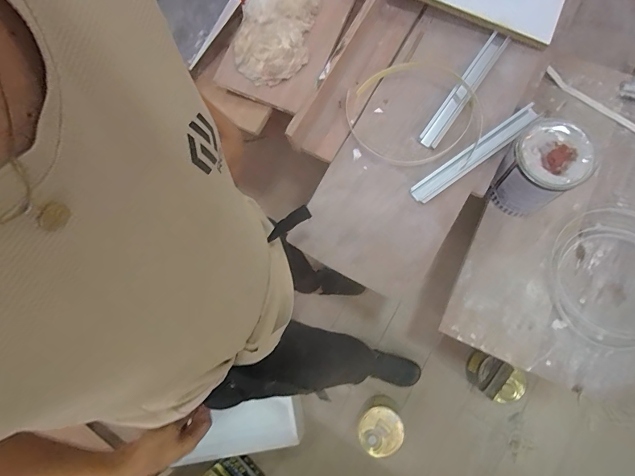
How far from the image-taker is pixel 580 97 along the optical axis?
0.947 metres

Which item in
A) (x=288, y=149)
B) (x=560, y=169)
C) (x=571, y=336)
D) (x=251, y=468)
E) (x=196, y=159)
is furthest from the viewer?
(x=288, y=149)

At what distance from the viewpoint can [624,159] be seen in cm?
87.3

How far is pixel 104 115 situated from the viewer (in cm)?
21.7

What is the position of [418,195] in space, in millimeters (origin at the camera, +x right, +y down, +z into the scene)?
(231, -96, 787)

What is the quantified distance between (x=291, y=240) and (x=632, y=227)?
0.855m

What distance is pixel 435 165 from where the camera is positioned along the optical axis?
0.806 metres

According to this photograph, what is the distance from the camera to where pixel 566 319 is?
0.809m

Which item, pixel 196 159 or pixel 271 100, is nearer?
pixel 196 159

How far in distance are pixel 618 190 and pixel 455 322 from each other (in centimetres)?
56.0

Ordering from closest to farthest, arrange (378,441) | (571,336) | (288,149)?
(571,336), (378,441), (288,149)

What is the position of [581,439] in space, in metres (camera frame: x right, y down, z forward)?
(1.029, 0.786, 1.293)

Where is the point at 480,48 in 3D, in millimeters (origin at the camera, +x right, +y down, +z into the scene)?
(408, -471, 849)

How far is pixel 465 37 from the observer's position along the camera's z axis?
87.5 cm

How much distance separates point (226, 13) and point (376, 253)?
2.376ft

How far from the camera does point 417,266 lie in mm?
763

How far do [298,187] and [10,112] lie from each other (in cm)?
155.6

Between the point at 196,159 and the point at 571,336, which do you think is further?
the point at 571,336

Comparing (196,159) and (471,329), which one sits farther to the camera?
(471,329)

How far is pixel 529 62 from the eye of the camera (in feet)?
2.671

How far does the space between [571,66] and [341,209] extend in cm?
85.4

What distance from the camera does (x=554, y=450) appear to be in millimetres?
1294

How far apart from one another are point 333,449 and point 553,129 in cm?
146.0
